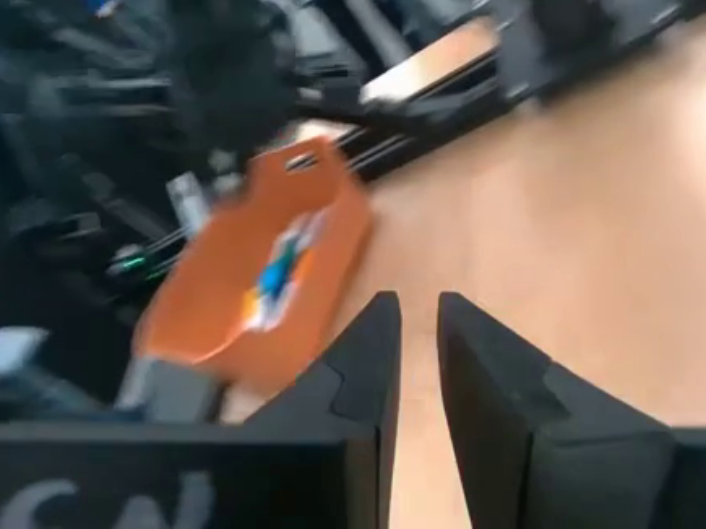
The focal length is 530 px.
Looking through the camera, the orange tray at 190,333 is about 45.5 cm away.
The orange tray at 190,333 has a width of 19.6 cm.
